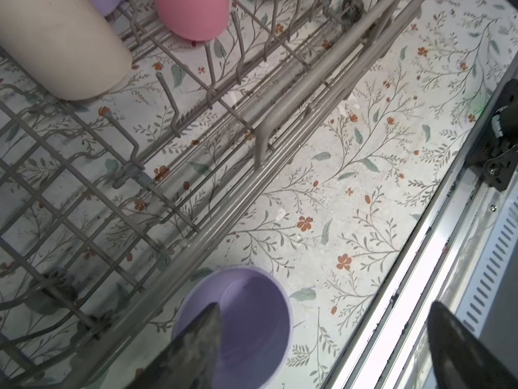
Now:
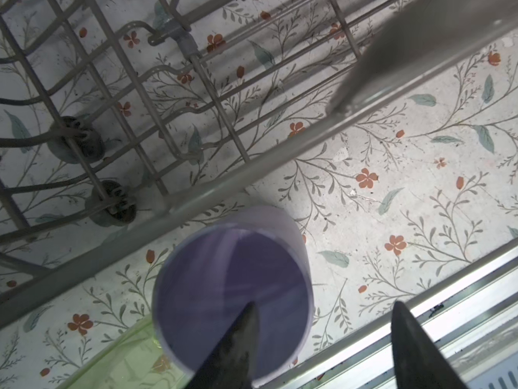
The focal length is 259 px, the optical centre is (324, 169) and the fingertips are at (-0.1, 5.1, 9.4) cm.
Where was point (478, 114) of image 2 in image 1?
[359, 152]
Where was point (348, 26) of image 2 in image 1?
[255, 129]
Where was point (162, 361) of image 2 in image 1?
out of view
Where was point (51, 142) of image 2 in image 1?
[30, 299]
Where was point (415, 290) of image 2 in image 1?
[372, 291]
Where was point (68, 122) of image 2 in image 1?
[46, 275]
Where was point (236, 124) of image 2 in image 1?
[194, 221]
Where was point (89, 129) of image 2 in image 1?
[66, 275]
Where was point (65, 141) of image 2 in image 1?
[46, 292]
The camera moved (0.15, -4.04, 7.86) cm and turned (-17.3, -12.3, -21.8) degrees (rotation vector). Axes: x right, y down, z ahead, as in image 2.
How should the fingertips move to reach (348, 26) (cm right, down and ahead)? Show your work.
Match in image 1: (255, 129)
Lens distortion: small
Corrected for the turn = (255, 129) rotated by (17.3, 12.3, 21.8) degrees = (344, 31)
Disparity in y = 31 - 26 = 5 px, too small to triangulate
Depth by eye ≈ 20.0 cm
Right of the camera ≈ 1.9 cm
Down from the camera ≈ -10.3 cm
Offset = (right, down, depth) - fingertips = (1.9, -10.3, 20.0) - (-0.1, 5.1, 9.4) = (2.0, -15.4, 10.6) cm
Between the fingers? no
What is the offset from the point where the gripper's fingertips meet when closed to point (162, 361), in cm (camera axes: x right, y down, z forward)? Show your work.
Match in image 1: out of view, so can't triangulate
Depth by eye ≈ 15.7 cm
Right of the camera ≈ -9.9 cm
Down from the camera ≈ 10.9 cm
Offset = (right, down, depth) - fingertips = (-9.9, 10.9, 15.7) - (-0.1, 5.1, 9.4) = (-9.8, 5.8, 6.3) cm
Between the fingers? no
